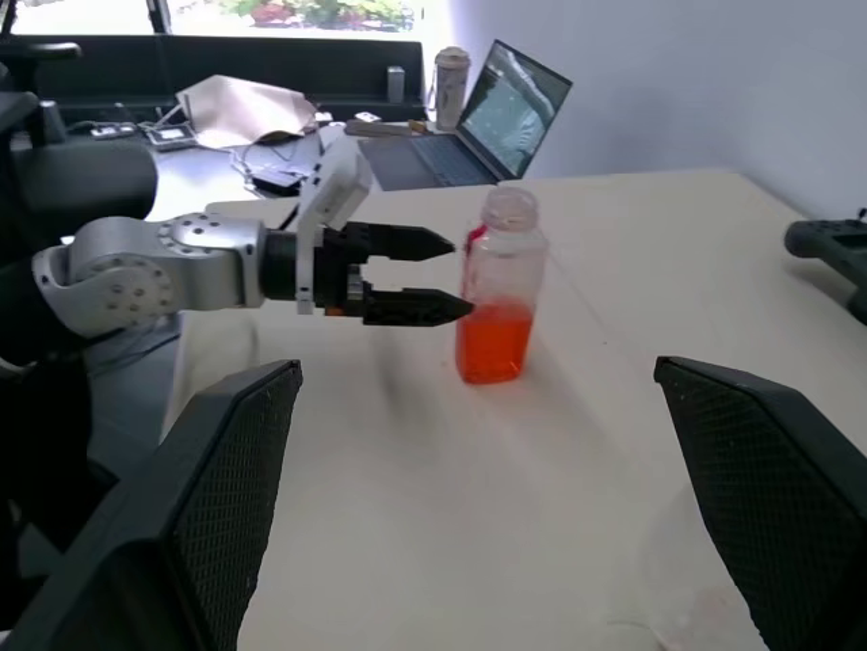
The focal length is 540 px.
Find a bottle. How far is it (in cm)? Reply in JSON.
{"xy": [507, 250], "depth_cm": 36.2}
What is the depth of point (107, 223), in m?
0.34
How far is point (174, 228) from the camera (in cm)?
34.5
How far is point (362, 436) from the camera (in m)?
0.39
